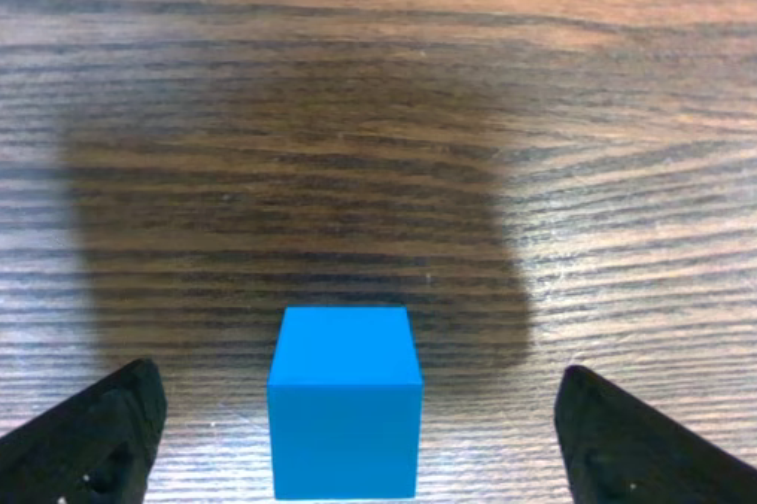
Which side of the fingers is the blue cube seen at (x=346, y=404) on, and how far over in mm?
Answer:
left 2
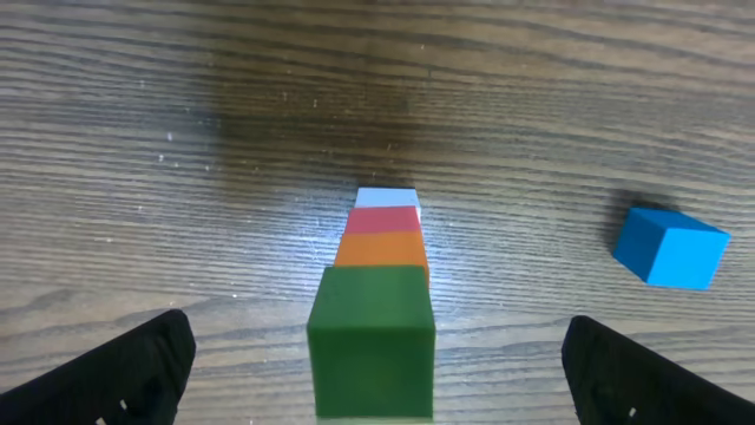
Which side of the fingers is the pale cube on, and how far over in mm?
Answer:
right 4
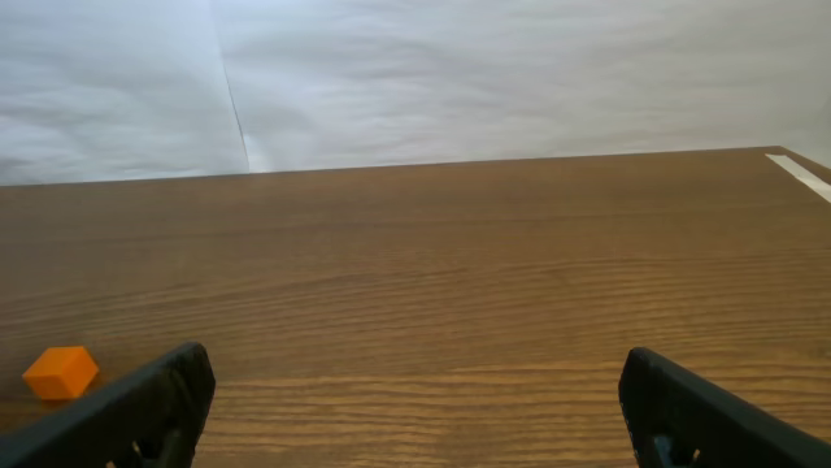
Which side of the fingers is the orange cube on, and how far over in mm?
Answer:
left 253
